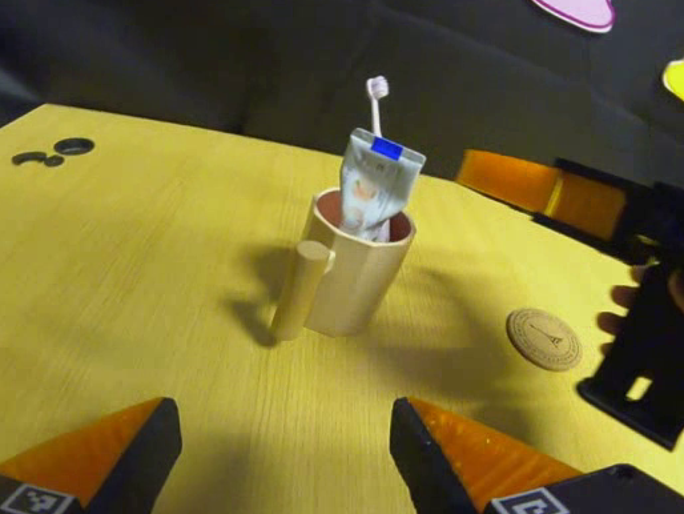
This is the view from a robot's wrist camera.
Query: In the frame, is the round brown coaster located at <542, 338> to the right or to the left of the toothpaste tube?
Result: Right
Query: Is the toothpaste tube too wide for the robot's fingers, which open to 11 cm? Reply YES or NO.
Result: NO
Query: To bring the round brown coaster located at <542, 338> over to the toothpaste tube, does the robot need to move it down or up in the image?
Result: Up
